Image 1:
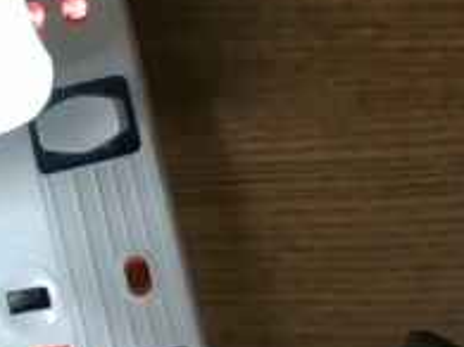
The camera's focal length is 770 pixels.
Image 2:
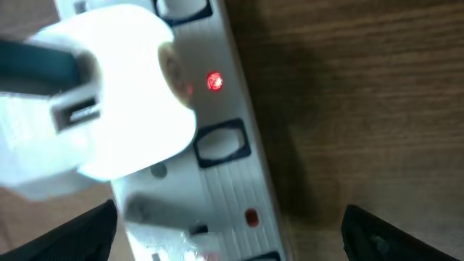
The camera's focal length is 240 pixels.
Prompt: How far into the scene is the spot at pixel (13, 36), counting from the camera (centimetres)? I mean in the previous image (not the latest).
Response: 11.4 centimeters

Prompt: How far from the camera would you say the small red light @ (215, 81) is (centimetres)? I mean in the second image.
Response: 8.8 centimeters

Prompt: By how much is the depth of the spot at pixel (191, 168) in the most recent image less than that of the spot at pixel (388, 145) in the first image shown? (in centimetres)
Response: 8.1 centimeters

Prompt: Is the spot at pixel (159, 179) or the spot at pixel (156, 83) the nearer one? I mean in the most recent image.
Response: the spot at pixel (156, 83)

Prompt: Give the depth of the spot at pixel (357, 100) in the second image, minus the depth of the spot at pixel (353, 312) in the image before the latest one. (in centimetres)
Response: -8.1 centimeters

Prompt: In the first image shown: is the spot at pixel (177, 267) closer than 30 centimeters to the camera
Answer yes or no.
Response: yes

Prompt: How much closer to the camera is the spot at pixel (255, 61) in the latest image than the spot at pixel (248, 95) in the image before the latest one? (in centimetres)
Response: 6.6 centimeters

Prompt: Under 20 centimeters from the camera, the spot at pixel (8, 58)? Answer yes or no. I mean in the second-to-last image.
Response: yes

